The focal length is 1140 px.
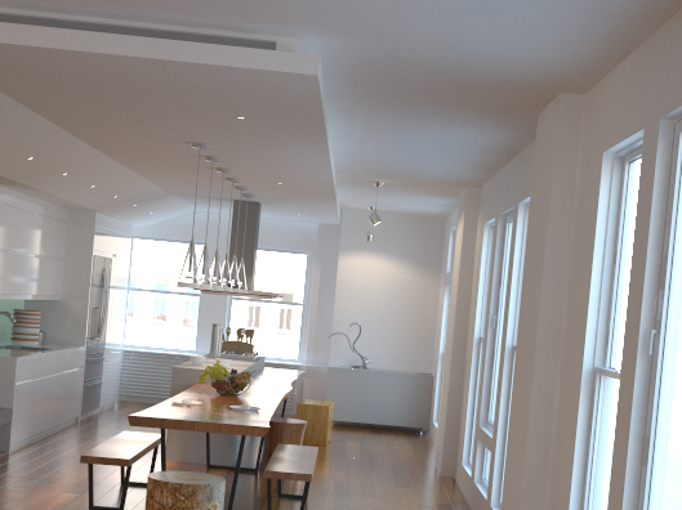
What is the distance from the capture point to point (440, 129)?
7.46 metres

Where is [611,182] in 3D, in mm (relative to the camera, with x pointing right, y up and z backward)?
(1250, 337, -5249)

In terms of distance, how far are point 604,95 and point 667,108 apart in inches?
47.2

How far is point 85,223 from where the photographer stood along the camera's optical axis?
12.5 m

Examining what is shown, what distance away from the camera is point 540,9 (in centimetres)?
437

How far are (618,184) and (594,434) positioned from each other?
1.16 meters

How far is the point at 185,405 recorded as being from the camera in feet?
26.7

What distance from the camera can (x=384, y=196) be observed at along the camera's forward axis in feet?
40.5

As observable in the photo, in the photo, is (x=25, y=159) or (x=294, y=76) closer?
(x=294, y=76)

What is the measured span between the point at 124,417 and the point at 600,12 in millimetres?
9800

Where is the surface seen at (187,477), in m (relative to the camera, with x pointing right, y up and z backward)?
(-0.92, -1.34, -6.87)

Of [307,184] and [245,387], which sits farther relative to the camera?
[307,184]

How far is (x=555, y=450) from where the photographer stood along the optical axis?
5689 millimetres

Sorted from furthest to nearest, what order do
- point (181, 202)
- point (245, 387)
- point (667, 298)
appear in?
1. point (181, 202)
2. point (245, 387)
3. point (667, 298)

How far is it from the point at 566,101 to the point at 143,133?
3.06 meters

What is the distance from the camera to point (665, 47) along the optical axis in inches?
170

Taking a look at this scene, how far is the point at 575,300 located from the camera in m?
5.56

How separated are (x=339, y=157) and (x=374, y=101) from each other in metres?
2.76

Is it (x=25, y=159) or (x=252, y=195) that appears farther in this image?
(x=252, y=195)

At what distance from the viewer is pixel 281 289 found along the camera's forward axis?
15.2 metres

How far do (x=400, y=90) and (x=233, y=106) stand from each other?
0.90 metres

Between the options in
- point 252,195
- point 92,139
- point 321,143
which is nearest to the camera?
point 321,143

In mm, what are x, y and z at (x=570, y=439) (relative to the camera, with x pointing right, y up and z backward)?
(1090, -877, -5332)
